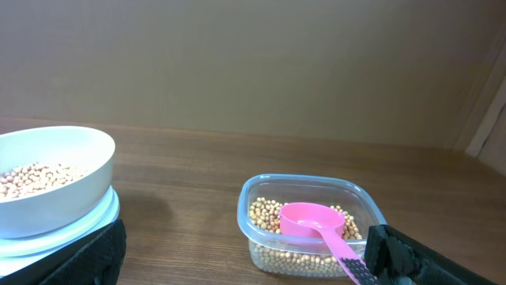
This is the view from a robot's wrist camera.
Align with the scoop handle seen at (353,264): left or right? right
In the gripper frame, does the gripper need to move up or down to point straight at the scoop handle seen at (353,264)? down
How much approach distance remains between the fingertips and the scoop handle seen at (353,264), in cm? 7.5 cm
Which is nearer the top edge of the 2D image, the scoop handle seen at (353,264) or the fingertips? the fingertips
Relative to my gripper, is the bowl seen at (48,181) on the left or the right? left
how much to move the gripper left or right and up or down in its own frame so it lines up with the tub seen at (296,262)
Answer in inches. right: 1.9 in and down: 6.1 in
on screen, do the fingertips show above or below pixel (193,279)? above
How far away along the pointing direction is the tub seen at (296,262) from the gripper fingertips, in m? 0.119 m
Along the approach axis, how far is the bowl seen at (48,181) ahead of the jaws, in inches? 7.8 in
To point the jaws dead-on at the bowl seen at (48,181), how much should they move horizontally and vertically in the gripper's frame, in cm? left: 25.6 cm and down: 10.8 cm
